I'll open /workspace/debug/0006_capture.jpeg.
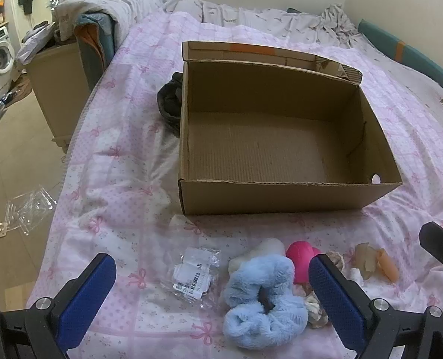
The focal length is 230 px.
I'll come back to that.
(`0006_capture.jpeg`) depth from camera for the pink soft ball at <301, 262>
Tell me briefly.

Roughly 213 mm from the viewpoint.

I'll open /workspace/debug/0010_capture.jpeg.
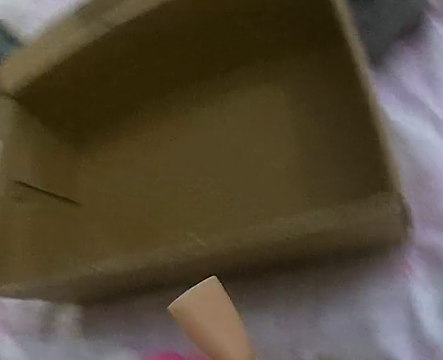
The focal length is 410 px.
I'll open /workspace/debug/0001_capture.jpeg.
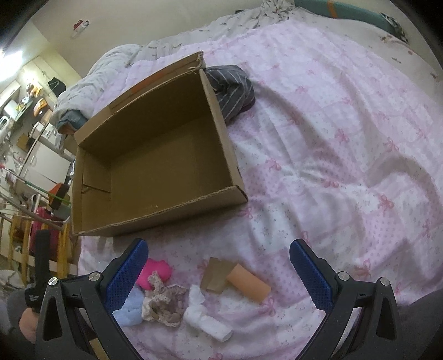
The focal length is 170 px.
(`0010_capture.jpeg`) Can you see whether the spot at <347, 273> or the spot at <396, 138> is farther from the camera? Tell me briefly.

Looks like the spot at <396, 138>.

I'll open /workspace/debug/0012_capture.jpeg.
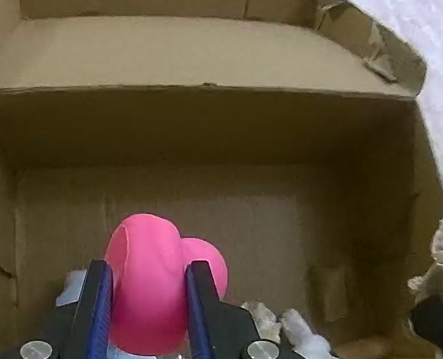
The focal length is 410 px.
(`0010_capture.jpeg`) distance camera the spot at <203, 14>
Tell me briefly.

About 286 mm from the camera.

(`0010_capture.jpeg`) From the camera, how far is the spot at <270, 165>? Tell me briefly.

299 mm from the camera.

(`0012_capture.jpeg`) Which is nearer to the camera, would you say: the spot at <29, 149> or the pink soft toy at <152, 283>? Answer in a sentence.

The pink soft toy at <152, 283> is in front.

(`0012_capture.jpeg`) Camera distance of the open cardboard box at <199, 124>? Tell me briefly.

Depth: 257 mm.

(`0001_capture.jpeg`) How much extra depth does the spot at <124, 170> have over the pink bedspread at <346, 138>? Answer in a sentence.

The spot at <124, 170> sits 128 mm further back.

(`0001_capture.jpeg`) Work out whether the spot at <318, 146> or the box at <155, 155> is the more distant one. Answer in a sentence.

I think the box at <155, 155>.

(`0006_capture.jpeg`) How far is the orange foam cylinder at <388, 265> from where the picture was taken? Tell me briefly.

Depth: 228 mm.

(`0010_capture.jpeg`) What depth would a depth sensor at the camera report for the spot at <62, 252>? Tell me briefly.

342 mm or so.

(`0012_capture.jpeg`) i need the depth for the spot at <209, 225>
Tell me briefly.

302 mm or so.

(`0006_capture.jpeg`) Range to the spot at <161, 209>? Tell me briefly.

About 274 mm.

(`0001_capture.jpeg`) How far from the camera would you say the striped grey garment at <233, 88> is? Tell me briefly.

Maybe 266 mm.

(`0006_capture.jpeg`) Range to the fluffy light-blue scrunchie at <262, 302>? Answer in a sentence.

The depth is 190 mm.

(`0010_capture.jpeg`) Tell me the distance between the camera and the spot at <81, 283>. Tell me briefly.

243 mm, roughly.

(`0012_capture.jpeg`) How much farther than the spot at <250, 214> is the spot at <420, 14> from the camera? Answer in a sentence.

It's 299 mm farther away.

